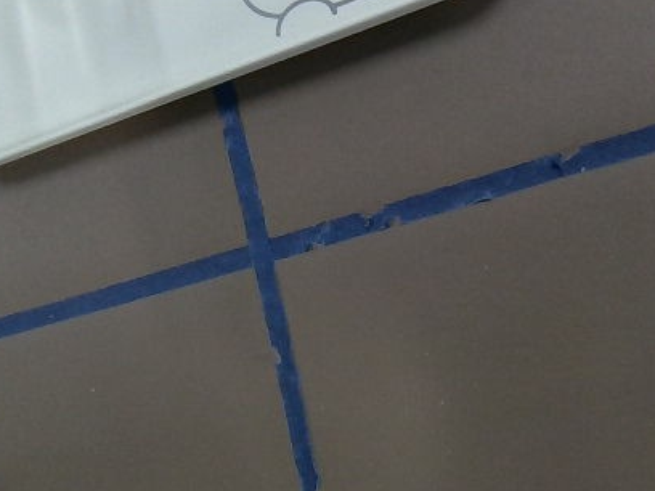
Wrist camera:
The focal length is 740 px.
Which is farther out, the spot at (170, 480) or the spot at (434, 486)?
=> The spot at (170, 480)
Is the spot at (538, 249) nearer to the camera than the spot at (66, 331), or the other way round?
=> The spot at (538, 249)
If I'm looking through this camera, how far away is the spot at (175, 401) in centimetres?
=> 33.8 centimetres
